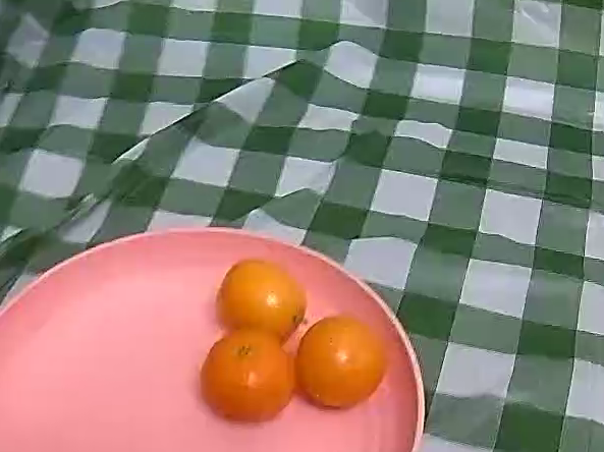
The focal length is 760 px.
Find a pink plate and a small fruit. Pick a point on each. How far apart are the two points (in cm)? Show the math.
Pink plate: at (79, 379), depth ≈ 33.8 cm
Small fruit: at (339, 351), depth ≈ 31.0 cm
Offset across the image ≈ 11.5 cm
Depth offset = 33.8 - 31.0 = 2.8 cm
Total distance = √(offset across the image² + depth offset²) = √(11.5² + 2.8²) = 11.8 cm
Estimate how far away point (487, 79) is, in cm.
48.3
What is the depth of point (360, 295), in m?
0.34
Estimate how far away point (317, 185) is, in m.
0.43
